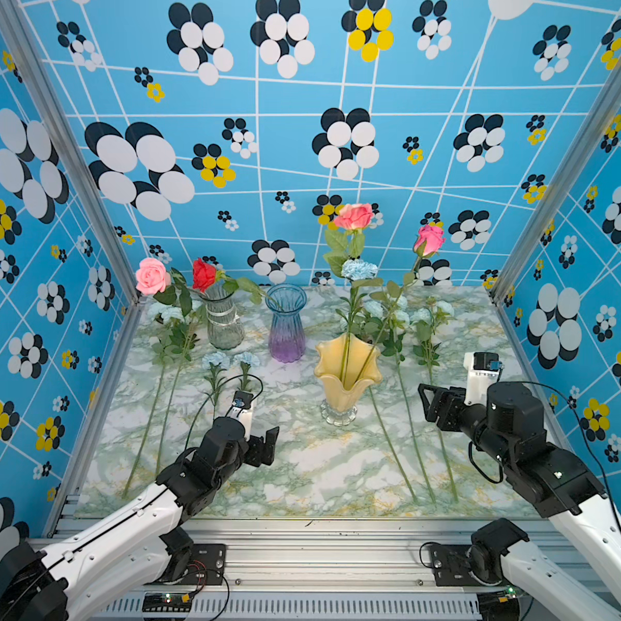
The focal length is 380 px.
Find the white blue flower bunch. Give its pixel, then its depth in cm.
(403, 387), 100.3 cm
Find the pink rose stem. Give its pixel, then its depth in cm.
(152, 278), 68.0 cm
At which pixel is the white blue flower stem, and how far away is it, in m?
(400, 466), 0.876 m
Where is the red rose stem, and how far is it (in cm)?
(205, 274), 84.7 cm
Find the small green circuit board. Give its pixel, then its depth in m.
(151, 602), 0.732 m
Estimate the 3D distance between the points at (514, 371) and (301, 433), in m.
0.607
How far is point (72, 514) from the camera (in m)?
0.824
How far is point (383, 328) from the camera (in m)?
1.111
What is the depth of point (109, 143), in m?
0.898
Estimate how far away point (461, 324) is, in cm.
115.0
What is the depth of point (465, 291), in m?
1.239
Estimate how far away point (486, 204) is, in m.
1.015
